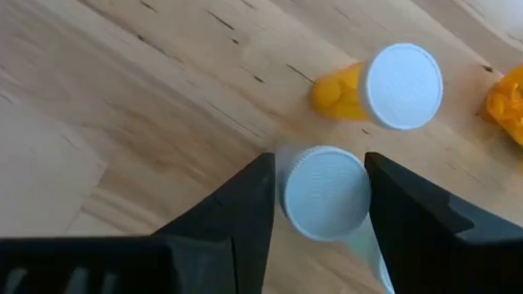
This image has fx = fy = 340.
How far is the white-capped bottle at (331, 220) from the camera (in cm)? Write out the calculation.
Actual size ≈ 2.1 cm
Edge pixels: (296, 228), (368, 212)
Apparent size = √((368 - 296)² + (228 - 212)²) = 74 px
Distance = focal length · actual size / apparent size = 340 · 2.1 / 74 = 9.6 cm
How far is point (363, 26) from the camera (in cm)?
16.3
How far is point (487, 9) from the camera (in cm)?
18.1
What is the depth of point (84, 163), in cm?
13.2
